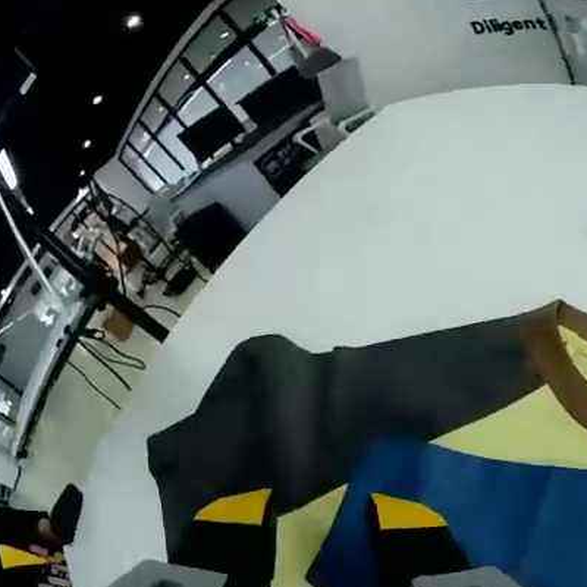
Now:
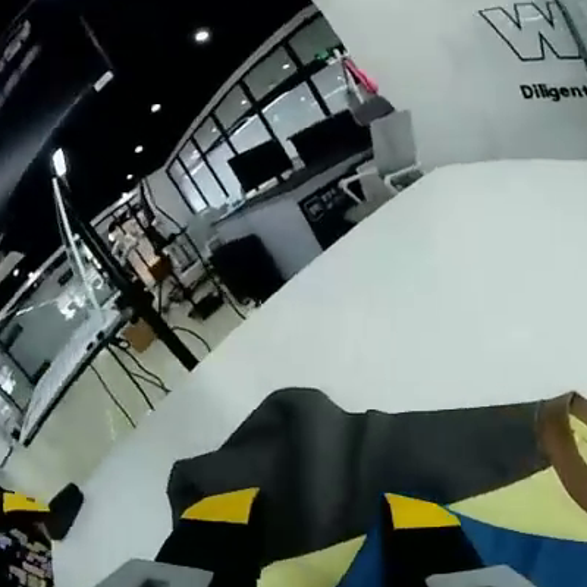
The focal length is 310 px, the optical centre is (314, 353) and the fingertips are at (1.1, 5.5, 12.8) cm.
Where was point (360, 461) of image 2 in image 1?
[332, 404]
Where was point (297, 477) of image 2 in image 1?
[268, 429]
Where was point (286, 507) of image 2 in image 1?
[261, 462]
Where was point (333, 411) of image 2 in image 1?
[298, 355]
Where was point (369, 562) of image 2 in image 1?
[354, 515]
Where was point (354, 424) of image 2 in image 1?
[321, 365]
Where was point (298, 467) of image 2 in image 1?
[268, 418]
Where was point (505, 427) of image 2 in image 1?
[488, 346]
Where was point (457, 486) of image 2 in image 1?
[444, 417]
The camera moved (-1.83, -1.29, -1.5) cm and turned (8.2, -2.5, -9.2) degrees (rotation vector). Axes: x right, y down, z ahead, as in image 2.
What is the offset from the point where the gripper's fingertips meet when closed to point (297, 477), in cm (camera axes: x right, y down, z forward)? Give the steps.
In image 1: (268, 429)
Lens distortion: small
With the camera's turn undone = (268, 429) rotated by (-8.2, 2.5, 9.2) degrees = (264, 469)
Shift in x = 264 − 297 = -33 px
Pixels from centre = 264 − 314 = -50 px
Depth = (focal length × move right − pixels from centre × move ahead) ÷ shift = (310 × (-1.83) − (-50) × (-1.5)) ÷ (-33) = (-567.3 − 75) ÷ (-33) = -642.3 ÷ (-33) = 19.5 cm
Right of the camera ≈ -1.2 cm
Down from the camera ≈ 8.3 cm
From the fingertips = (right, down, depth) − fingertips = (-1.2, 8.3, 19.5) − (1.1, 5.5, 12.8) = (-2.3, 2.8, 6.7) cm
If I closed now, would that point be between the fingertips? no
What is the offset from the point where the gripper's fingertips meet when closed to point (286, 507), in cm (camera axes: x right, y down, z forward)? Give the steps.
In image 1: (261, 462)
Lens distortion: large, but it has little effect on this depth
With the camera's turn undone = (261, 462) rotated by (-8.2, 2.5, 9.2) degrees = (251, 504)
Shift in x = 251 − 286 = -35 px
Pixels from centre = 251 − 314 = -63 px
Depth = (focal length × move right − pixels from centre × move ahead) ÷ shift = (310 × (-1.83) − (-63) × (-1.5)) ÷ (-35) = (-567.3 − 94.5) ÷ (-35) = -661.8 ÷ (-35) = 18.9 cm
Right of the camera ≈ -1.9 cm
Down from the camera ≈ 10.3 cm
From the fingertips = (right, down, depth) − fingertips = (-1.9, 10.3, 18.9) − (1.1, 5.5, 12.8) = (-3.0, 4.8, 6.1) cm
If I closed now, would that point be between the fingertips? no
